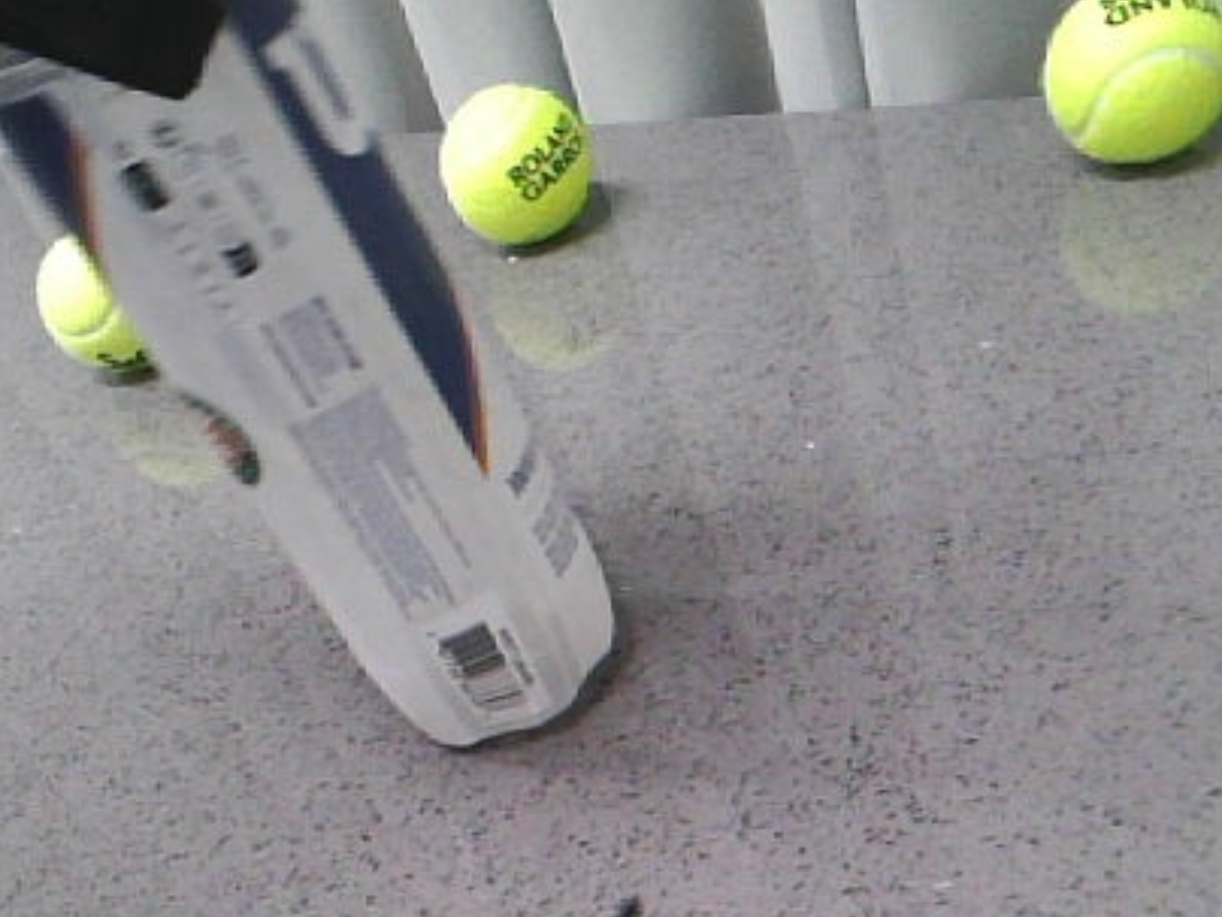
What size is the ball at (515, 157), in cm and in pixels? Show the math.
Actual span ≈ 6.5 cm
Opposite edges: (515, 86), (515, 243)
Span in pixels = 243 - 86 = 157 px
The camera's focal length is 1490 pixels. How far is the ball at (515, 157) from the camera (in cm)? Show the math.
Distance = focal length × actual span / span in pixels = 1490 × 6.5 / 157 = 61.7 cm
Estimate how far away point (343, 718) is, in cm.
45.3
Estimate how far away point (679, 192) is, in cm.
68.3
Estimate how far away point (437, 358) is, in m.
0.34
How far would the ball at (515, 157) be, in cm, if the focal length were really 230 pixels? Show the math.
Distance = focal length × actual span / span in pixels = 230 × 6.5 / 157 = 9.5 cm
